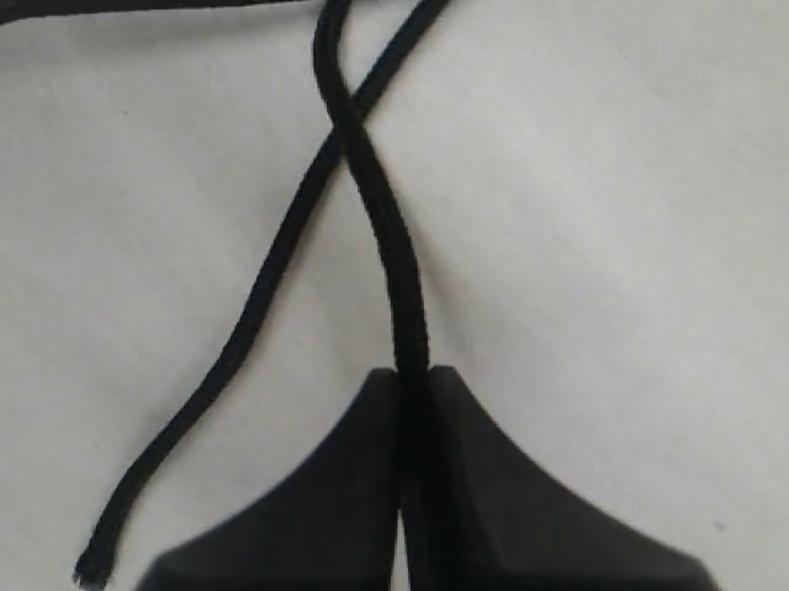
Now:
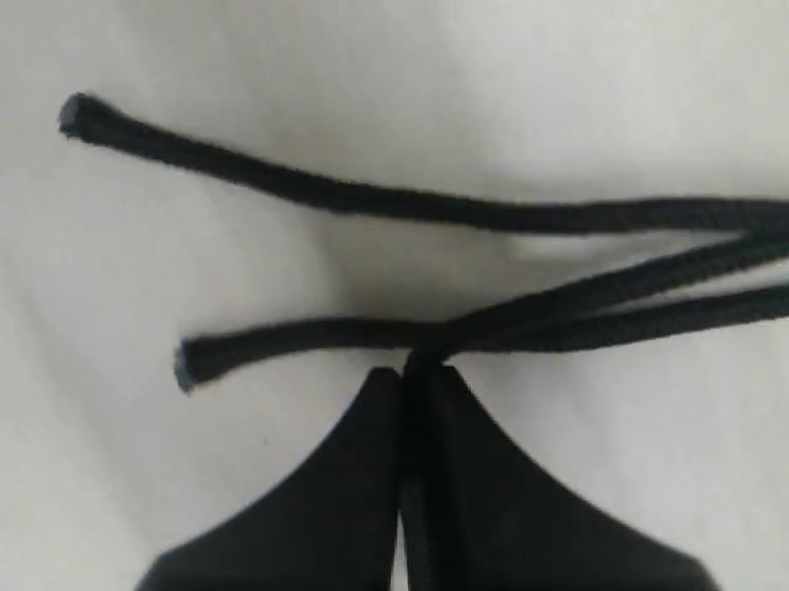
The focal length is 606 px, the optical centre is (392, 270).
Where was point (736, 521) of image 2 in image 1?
[222, 267]
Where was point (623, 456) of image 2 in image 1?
[119, 242]
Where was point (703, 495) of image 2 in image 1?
[189, 254]
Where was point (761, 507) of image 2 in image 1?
[234, 251]
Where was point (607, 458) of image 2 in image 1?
[108, 247]
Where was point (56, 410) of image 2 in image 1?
out of view
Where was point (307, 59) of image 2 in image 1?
out of view
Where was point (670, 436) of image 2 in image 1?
[145, 215]
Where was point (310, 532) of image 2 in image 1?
on the gripper
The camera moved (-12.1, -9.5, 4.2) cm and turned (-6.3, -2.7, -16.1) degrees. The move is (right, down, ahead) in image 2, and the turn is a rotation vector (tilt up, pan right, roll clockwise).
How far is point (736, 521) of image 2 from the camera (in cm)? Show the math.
Match in image 1: (222, 267)
Lens distortion: small
Corrected for the turn = (222, 267) rotated by (6.3, 2.7, 16.1) degrees = (267, 158)
Parallax in x = 267 − 736 = -469 px
Pixels from centre = 267 − 392 = -125 px
Depth = (focal length × move right − pixels from centre × move ahead) ÷ parallax = (606 × (-12.1) − (-125) × 4.2) ÷ (-469) = (-7332.6 − (-525)) ÷ (-469) = -6807.6 ÷ (-469) = 14.5 cm
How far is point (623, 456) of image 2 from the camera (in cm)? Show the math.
Match in image 1: (119, 242)
Lens distortion: small
Corrected for the turn = (119, 242) rotated by (6.3, 2.7, 16.1) degrees = (175, 106)
Parallax in x = 175 − 623 = -448 px
Pixels from centre = 175 − 392 = -217 px
Depth = (focal length × move right − pixels from centre × move ahead) ÷ parallax = (606 × (-12.1) − (-217) × 4.2) ÷ (-448) = (-7332.6 − (-911.4)) ÷ (-448) = -6421.2 ÷ (-448) = 14.3 cm
